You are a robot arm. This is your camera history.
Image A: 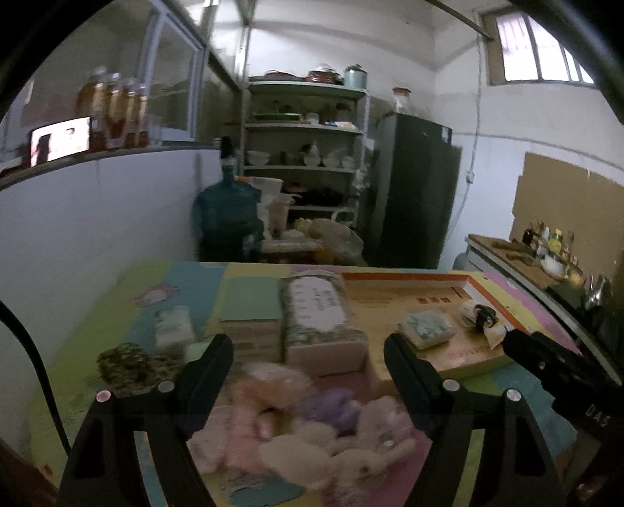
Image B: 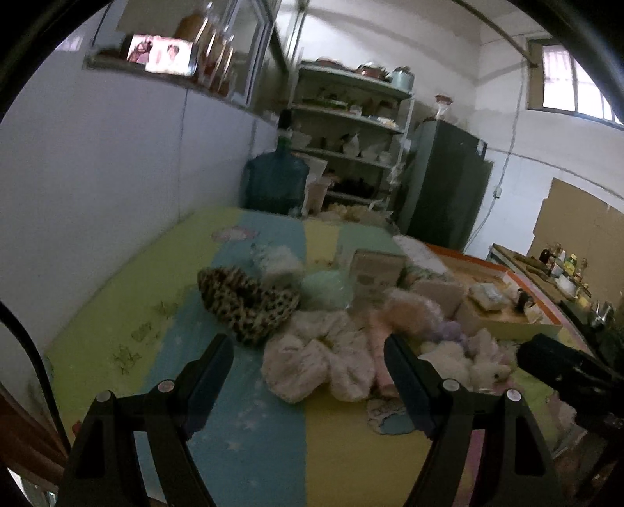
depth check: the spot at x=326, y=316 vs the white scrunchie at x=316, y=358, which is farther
The spot at x=326, y=316
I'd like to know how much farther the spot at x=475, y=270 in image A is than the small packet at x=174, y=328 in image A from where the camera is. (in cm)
Around 82.1 cm
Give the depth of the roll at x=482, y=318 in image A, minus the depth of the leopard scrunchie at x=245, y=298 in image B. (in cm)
8.6 cm
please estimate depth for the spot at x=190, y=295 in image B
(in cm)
Around 24.3 cm
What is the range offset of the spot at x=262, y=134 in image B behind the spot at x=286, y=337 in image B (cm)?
Around 86.6 cm
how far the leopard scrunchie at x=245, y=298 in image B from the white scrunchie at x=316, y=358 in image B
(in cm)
Around 9.7 cm
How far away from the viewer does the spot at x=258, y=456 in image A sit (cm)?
Around 14.3 cm
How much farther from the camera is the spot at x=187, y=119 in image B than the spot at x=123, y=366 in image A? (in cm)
15.7 cm
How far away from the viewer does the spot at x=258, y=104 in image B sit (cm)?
Around 113.4 cm
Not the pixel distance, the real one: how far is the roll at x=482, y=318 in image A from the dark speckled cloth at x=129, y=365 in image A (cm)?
Around 49.7 cm
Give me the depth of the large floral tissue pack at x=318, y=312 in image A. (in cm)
Around 26.8 cm
